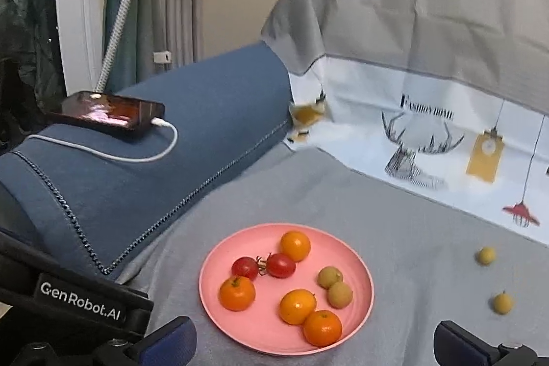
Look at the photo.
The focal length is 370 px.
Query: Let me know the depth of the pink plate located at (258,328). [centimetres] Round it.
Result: 39 centimetres
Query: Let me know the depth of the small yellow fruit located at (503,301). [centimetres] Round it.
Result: 43 centimetres
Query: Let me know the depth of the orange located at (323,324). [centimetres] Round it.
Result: 37 centimetres
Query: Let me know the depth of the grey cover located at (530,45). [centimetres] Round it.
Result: 58 centimetres
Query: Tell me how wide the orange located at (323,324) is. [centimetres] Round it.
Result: 4 centimetres
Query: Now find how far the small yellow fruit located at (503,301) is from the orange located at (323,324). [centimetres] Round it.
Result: 25 centimetres
